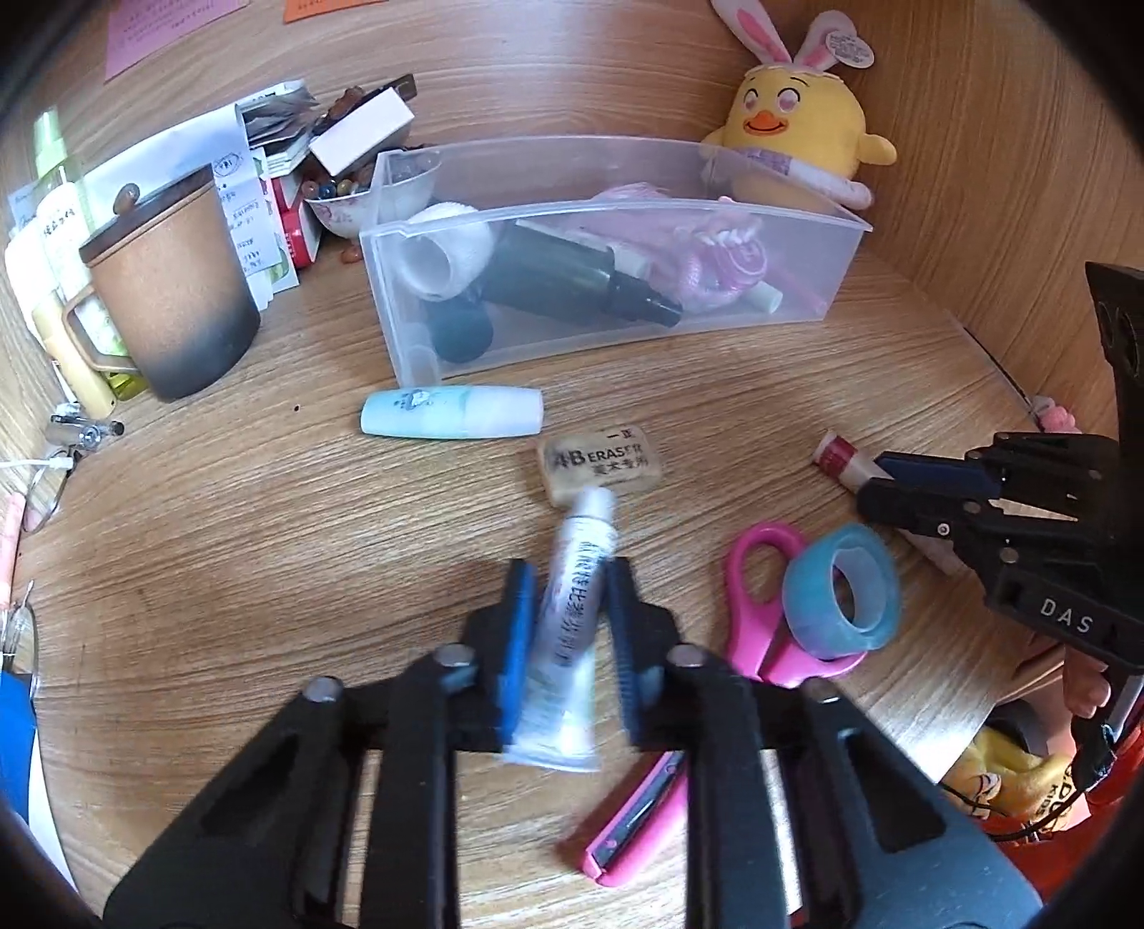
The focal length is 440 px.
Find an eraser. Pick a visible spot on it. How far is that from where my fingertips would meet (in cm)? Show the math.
Where the fingertips would meet: at (571, 577), depth ≈ 13.1 cm
Eraser: at (599, 463), depth ≈ 14.7 cm
Forward = object depth − fingertip depth = 14.7 − 13.1 = 1.6 cm
Right of the fingertips ≈ 0.9 cm
Down from the fingertips ≈ -3.5 cm
Straight-line distance = √(forward² + right² + down²) = √(1.6² + 0.9² + (-3.5)²) = 4.0 cm
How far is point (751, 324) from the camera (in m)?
0.22
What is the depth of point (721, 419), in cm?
17.9
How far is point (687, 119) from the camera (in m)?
0.35
